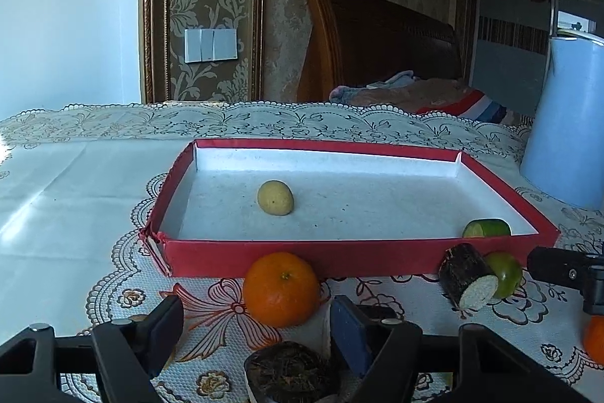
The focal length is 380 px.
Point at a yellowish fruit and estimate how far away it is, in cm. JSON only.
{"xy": [276, 198], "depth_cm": 31.0}
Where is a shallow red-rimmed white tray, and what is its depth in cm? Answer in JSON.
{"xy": [374, 207], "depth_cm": 33.9}
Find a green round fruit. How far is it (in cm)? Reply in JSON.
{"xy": [503, 264], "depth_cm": 22.1}
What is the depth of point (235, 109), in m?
0.644
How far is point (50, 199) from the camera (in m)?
0.333
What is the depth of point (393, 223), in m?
0.314
